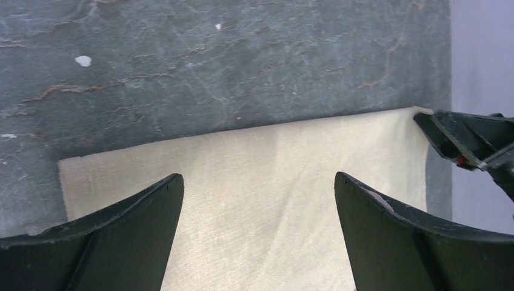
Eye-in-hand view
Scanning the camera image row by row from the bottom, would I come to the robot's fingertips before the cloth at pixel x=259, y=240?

No.

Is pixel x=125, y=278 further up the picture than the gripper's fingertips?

No.

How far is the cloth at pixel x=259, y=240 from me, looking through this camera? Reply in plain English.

The distance between the lens and the cloth is 9.5 in.

